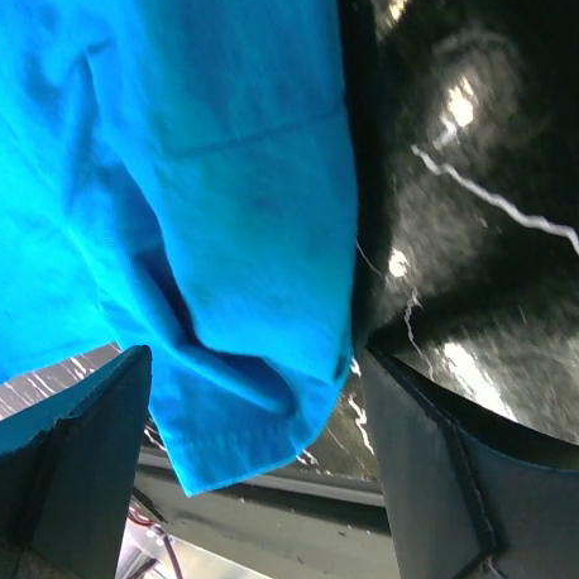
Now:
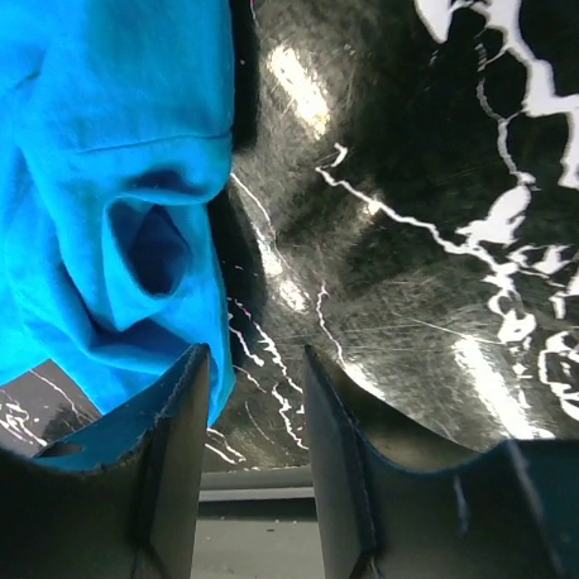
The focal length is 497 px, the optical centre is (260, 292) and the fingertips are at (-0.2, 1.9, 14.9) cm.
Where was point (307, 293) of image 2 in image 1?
[394, 301]
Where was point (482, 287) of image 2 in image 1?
out of view
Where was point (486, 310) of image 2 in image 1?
out of view
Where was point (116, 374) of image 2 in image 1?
[177, 377]
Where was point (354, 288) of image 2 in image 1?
[455, 301]
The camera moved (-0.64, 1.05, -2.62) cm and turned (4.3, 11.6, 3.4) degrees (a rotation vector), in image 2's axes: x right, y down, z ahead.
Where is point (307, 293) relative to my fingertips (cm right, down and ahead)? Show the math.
In image 1: (394, 301)
Lens distortion: small
With the camera's turn undone = (394, 301) rotated by (-4.3, -11.6, -3.4) degrees = (292, 333)
Disparity in y = 333 − 293 = 40 px
Pixels from centre = 333 − 292 = 41 px
Depth = (focal length × move down − pixels from centre × move ahead) / disparity = (497 × 1.05 − 41 × (-2.62)) / 40 = (521.85 − (-107.42)) / 40 = 629.27 / 40 = 15.7 cm
Right of the camera = (x − centre x) × depth / focal length = (307 − 260) × 15.7 / 497 = 1.5 cm
Down from the camera = (y − centre y) × depth / focal length = (293 − 292) × 15.7 / 497 = 0.0 cm
From the fingertips = (right, down, depth) − fingertips = (1.5, 0.0, 15.7) − (-0.2, 1.9, 14.9) = (1.7, -1.9, 0.8) cm
Between the fingers? no
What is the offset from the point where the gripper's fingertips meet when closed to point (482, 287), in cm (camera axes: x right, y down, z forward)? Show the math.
In image 1: out of view, so can't triangulate
Depth ≈ 13.5 cm
Right of the camera = (x − centre x) × depth / focal length = (482 − 260) × 13.5 / 497 = 6.0 cm
Down from the camera = (y − centre y) × depth / focal length = (287 − 292) × 13.5 / 497 = -0.1 cm
From the fingertips = (right, down, depth) − fingertips = (6.0, -0.1, 13.5) − (-0.2, 1.9, 14.9) = (6.2, -2.0, -1.4) cm
Between the fingers? no
